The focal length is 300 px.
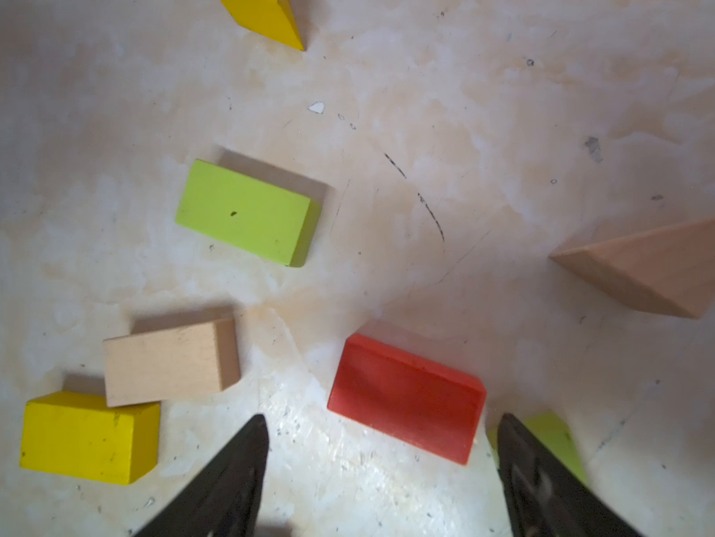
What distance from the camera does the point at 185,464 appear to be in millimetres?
157

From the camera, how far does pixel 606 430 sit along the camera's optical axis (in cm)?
12.0

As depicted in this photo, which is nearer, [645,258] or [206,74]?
[645,258]

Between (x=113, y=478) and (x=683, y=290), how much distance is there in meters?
0.240

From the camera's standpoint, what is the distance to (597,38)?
12.7 centimetres

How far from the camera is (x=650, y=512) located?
11.5cm

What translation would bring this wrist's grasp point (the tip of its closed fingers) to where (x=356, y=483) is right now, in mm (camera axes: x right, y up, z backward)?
(-7, -43, -44)

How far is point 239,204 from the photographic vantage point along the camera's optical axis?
5.52 inches

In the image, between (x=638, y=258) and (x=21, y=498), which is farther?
(x=21, y=498)

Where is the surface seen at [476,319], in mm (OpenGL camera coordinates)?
(54, -21, -132)

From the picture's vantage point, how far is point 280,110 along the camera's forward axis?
0.509 ft

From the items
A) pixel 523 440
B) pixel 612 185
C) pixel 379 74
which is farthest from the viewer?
pixel 379 74

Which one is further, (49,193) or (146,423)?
(49,193)

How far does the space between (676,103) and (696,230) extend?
2.61 inches

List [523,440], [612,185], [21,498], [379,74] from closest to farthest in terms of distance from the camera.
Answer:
[523,440]
[612,185]
[379,74]
[21,498]

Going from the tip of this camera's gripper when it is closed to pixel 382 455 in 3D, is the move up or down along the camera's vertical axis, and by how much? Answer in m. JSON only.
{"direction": "down", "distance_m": 0.030}

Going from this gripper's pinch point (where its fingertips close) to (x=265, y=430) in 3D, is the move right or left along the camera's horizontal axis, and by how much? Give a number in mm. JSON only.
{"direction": "left", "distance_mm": 38}

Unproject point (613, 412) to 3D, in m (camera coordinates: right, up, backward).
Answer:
(0.107, -0.056, -0.119)

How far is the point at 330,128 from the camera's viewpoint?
0.490 ft

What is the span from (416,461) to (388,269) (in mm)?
82

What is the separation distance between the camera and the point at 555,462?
0.073 metres

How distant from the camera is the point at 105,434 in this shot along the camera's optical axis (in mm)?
149

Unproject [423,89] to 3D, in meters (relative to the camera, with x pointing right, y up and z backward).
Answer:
(0.032, 0.080, -0.141)

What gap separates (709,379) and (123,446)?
10.02 inches

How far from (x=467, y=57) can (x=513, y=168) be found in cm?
5.4

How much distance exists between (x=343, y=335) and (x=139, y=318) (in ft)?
0.360

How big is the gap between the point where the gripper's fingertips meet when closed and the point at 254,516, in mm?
44
